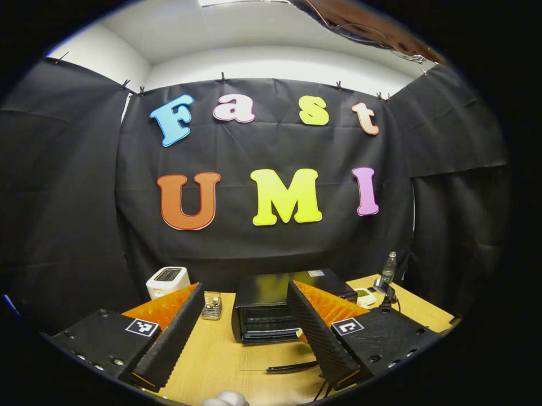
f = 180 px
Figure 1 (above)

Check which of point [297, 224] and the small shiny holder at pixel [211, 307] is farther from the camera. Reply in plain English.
Of the two, point [297, 224] and the small shiny holder at pixel [211, 307], the farther is point [297, 224].
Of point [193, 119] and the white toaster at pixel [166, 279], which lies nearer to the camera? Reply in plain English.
Comparing point [193, 119] with the white toaster at pixel [166, 279], the nearer to the camera is the white toaster at pixel [166, 279].
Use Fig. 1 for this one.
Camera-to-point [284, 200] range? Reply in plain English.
Measured from the camera, point [284, 200] is 0.781 m away.
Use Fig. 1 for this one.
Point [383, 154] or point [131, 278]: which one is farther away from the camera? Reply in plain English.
Given point [383, 154] and point [131, 278], the farther one from the lens is point [383, 154].
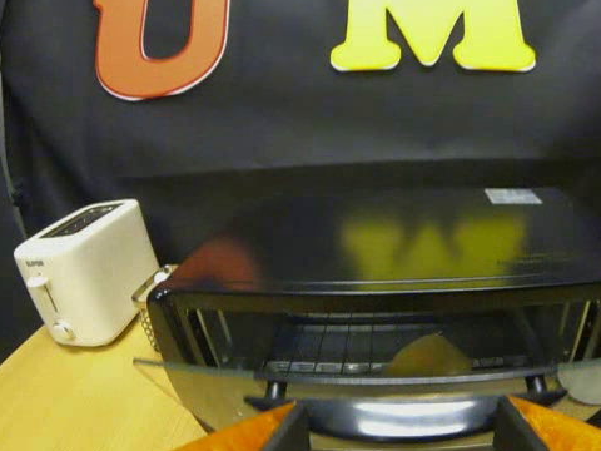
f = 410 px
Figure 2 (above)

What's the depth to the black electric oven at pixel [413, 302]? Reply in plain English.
Looking through the camera, the black electric oven at pixel [413, 302] is about 0.179 m away.
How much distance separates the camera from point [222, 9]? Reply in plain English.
Relative to the camera, point [222, 9] sits at a depth of 0.534 m.
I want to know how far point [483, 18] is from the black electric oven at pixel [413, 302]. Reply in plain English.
The estimated distance from the black electric oven at pixel [413, 302] to point [483, 18] is 0.537 m.
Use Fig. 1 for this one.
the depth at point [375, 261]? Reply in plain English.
Point [375, 261] is at a depth of 0.850 m.
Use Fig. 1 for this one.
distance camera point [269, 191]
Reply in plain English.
From the lens, point [269, 191] is about 0.774 m away.
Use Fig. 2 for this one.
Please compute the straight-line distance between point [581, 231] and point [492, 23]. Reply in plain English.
Between point [581, 231] and point [492, 23], the distance is 0.449 m.
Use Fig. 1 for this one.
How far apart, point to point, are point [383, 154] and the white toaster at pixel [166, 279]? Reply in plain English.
The Euclidean distance from point [383, 154] to the white toaster at pixel [166, 279] measures 1.239 m.
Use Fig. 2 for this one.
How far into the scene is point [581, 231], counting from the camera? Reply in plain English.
From the lens, point [581, 231] is about 0.215 m away.
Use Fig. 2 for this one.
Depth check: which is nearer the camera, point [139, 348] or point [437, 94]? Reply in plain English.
Of point [139, 348] and point [437, 94], the lower depth value goes to point [139, 348].
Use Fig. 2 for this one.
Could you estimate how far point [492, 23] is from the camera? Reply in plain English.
The estimated depth of point [492, 23] from the camera is 0.477 m.
